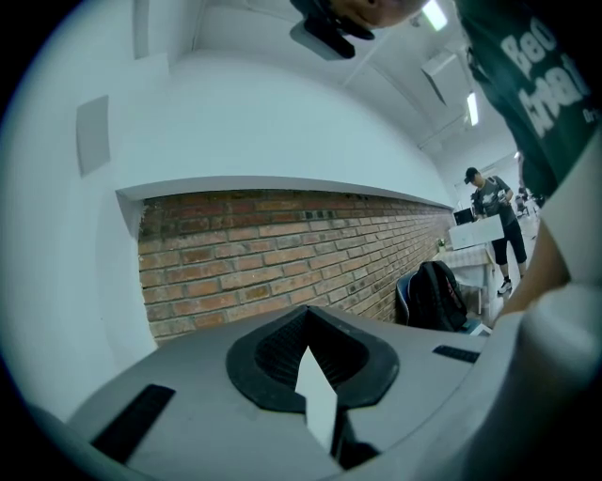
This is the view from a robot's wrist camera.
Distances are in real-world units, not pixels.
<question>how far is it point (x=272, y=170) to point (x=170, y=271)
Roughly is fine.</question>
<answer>54 cm</answer>
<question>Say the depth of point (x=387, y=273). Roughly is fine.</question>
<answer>85 cm</answer>
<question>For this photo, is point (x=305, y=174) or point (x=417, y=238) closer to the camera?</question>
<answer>point (x=305, y=174)</answer>
